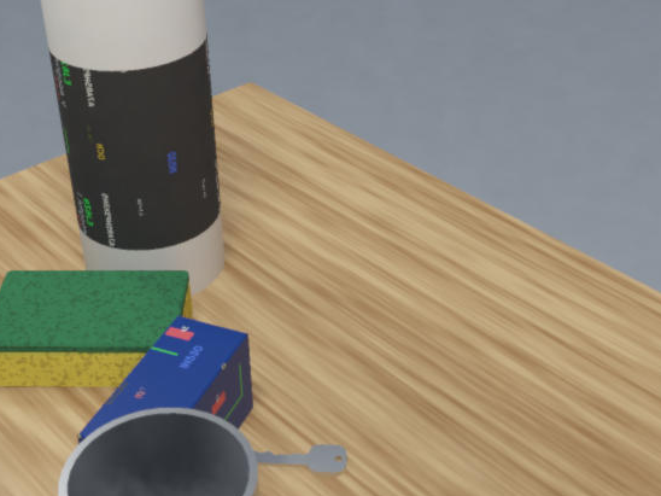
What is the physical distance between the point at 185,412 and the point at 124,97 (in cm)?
22.5

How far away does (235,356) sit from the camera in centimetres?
55.4

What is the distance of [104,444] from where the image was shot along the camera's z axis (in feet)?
1.38

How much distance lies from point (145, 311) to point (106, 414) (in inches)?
4.21

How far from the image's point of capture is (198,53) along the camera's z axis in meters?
0.61

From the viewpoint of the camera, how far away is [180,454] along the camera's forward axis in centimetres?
43.9

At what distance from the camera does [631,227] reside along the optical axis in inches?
94.83

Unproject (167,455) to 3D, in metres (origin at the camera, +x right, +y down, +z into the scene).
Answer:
(-0.065, 0.082, 0.439)

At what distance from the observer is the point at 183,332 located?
1.849 feet

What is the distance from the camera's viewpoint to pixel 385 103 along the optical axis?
2.91 m

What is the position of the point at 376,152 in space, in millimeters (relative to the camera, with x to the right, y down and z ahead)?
(34, -71, 820)

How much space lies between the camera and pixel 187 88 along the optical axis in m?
0.61

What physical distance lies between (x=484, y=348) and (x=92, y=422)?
0.767 feet

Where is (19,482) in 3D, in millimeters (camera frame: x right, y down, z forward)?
(-155, 117, 550)

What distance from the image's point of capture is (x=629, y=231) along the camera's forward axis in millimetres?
2397
